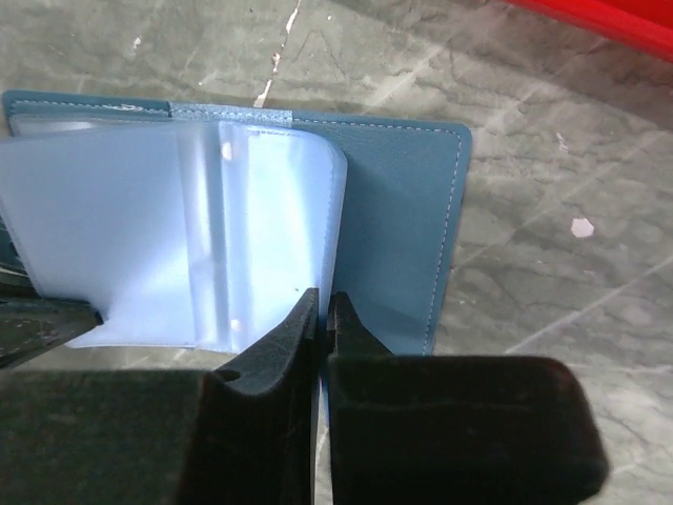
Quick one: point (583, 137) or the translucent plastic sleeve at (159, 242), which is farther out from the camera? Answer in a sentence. The translucent plastic sleeve at (159, 242) is further away.
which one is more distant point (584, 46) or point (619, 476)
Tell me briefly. Probably point (619, 476).
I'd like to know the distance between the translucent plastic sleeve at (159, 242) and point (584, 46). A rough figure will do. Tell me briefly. Approximately 15cm.
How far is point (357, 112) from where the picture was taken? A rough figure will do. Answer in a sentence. The depth is 14cm.
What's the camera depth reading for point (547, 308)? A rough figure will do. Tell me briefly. Depth: 15cm.
